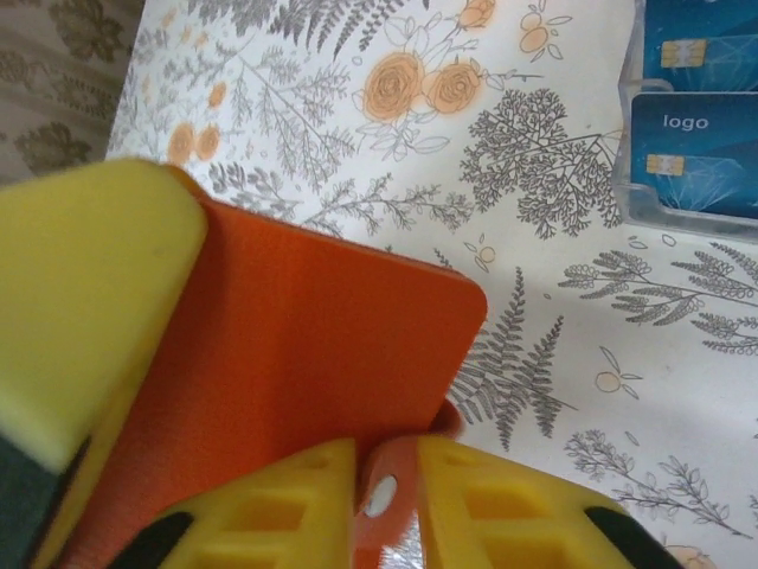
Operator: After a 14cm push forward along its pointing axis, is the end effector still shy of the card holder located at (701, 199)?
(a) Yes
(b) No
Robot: (b) No
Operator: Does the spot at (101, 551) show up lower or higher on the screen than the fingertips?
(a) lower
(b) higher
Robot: (a) lower
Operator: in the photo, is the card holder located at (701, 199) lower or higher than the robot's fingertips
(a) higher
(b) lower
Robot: (a) higher
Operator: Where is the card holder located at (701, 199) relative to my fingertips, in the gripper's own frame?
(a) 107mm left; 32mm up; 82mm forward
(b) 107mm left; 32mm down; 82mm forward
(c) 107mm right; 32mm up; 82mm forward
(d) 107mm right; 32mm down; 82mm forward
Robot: (c) 107mm right; 32mm up; 82mm forward
